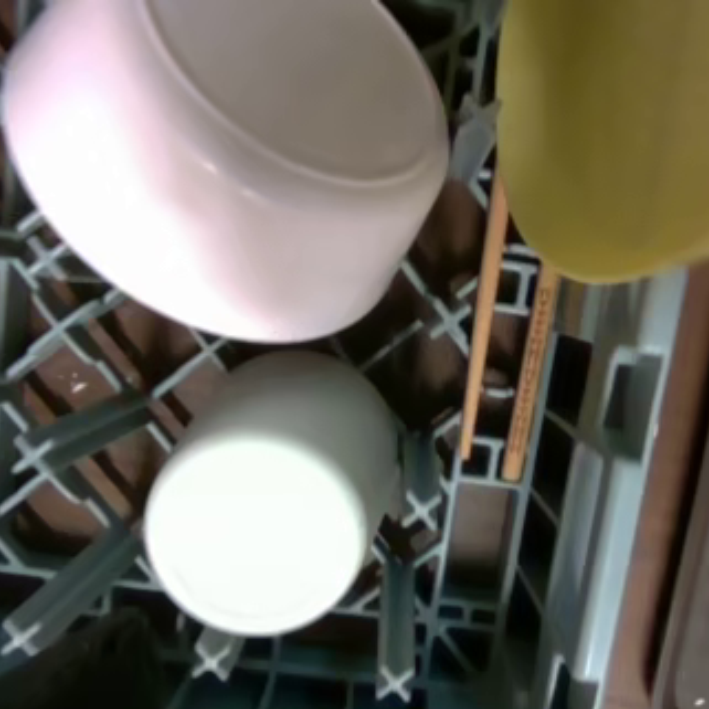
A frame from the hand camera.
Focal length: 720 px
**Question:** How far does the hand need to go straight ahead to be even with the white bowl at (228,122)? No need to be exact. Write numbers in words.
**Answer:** Nine centimetres

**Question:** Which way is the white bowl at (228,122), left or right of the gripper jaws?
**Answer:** Left

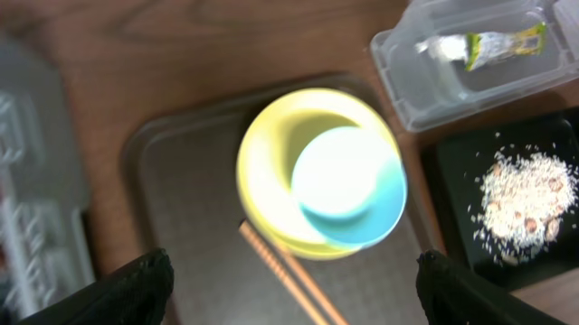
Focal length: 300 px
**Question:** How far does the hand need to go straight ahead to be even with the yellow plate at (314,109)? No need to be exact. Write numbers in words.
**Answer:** Twenty-six centimetres

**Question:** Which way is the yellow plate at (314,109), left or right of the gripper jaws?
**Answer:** Right

